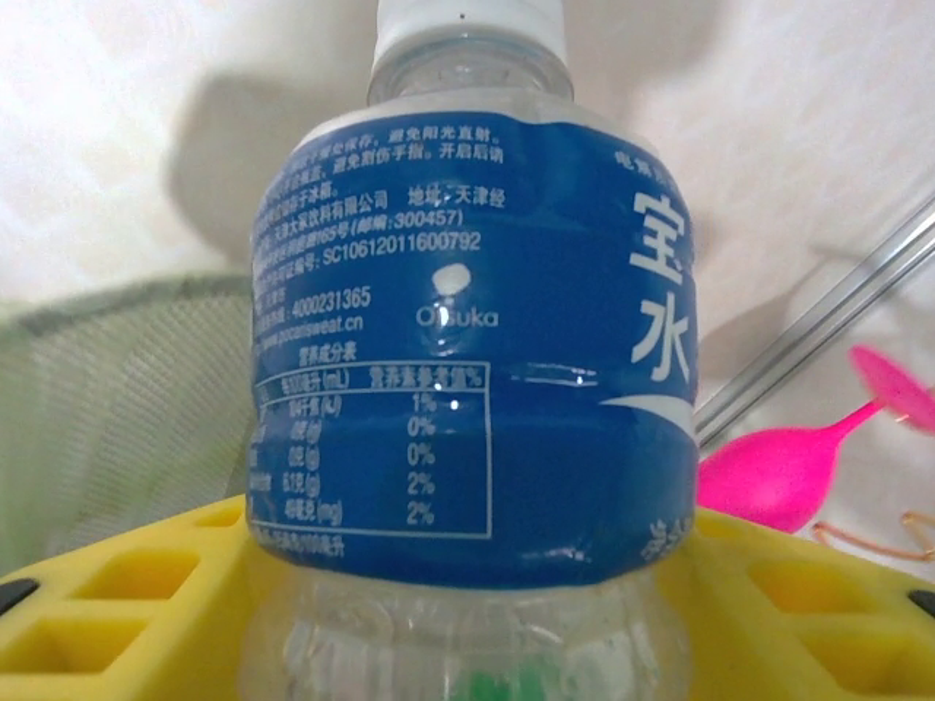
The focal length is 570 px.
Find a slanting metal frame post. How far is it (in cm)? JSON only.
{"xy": [817, 330], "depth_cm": 62.5}
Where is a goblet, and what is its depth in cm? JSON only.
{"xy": [789, 468], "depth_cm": 40.5}
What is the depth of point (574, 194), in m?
0.067
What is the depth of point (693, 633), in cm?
7.5
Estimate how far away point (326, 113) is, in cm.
30.4
